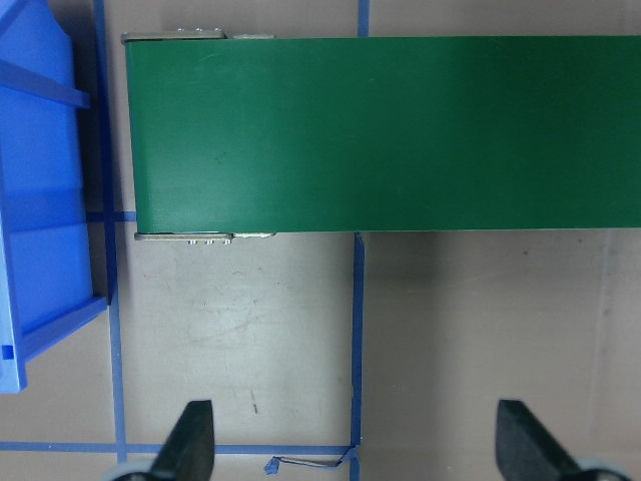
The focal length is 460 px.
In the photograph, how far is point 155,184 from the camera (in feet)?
1.224

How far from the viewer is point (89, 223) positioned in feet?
1.458

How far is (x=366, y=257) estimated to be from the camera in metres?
0.450

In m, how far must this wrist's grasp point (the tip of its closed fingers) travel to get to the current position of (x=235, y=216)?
0.243

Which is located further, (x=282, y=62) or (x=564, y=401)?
(x=564, y=401)

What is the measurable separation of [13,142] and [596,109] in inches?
17.32

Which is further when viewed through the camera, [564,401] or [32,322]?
[564,401]

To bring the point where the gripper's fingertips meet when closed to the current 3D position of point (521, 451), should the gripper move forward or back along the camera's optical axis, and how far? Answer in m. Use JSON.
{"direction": "back", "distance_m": 0.034}

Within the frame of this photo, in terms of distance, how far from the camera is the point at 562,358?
0.464 m

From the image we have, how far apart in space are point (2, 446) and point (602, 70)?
2.157 feet

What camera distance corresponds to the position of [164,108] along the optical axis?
36.5 cm

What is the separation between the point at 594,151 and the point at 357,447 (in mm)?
351

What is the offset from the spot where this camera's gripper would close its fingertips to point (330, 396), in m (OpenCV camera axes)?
(-0.006, 0.098, 0.308)

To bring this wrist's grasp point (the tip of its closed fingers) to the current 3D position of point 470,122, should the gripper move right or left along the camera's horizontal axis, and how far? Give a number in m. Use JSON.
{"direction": "right", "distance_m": 0.104}

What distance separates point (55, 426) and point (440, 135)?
46.8 cm

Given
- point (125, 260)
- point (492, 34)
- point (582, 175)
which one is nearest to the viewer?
point (582, 175)

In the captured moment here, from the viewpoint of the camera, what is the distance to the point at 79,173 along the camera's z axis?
0.429 meters

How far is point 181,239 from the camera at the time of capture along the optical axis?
37.8 cm

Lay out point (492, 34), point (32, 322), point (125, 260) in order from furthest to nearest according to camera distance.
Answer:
point (125, 260) > point (492, 34) > point (32, 322)

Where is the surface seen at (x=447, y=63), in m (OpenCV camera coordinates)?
(0.096, -0.139, 0.361)

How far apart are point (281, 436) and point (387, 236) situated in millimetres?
230

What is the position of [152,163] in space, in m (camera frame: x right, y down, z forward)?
(-0.136, -0.063, 0.371)

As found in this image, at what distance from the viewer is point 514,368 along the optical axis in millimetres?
465

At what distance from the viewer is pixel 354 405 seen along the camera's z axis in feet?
1.540

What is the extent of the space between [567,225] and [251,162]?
26.0cm

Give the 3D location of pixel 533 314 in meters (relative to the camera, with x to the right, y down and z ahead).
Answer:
(0.207, 0.071, 0.458)

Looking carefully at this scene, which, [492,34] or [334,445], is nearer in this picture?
[492,34]
